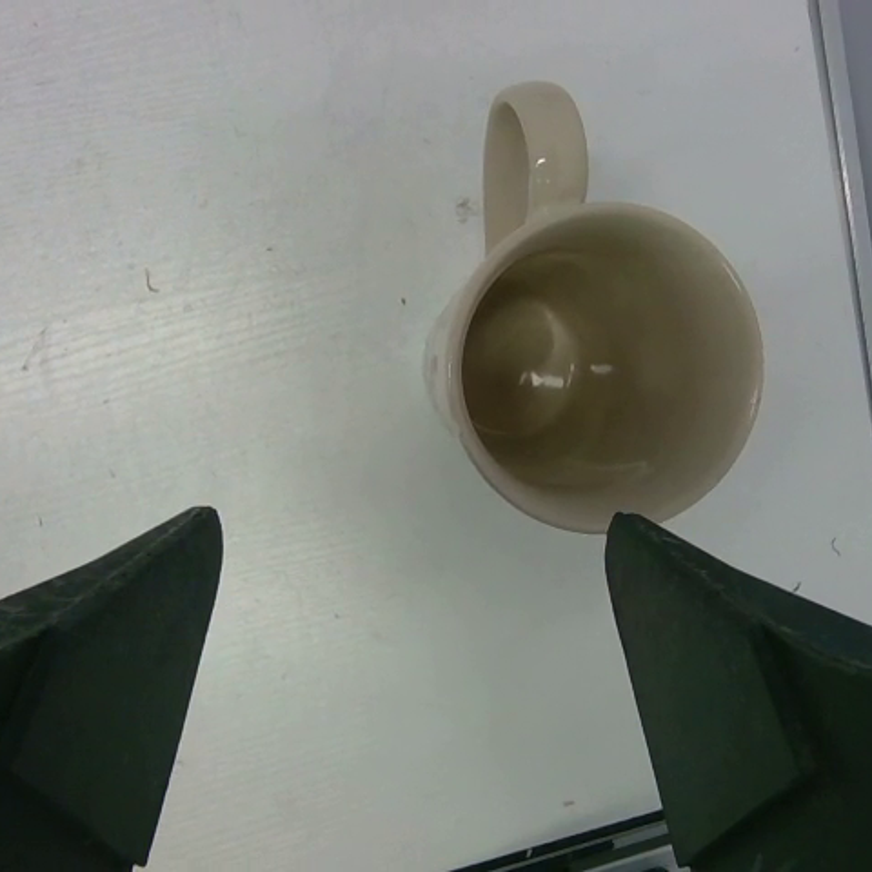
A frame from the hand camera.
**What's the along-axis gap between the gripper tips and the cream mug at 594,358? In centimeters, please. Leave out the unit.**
14.6

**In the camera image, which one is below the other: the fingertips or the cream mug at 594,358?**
the fingertips

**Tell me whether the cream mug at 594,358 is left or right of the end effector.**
right

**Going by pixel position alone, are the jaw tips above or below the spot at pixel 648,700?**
above

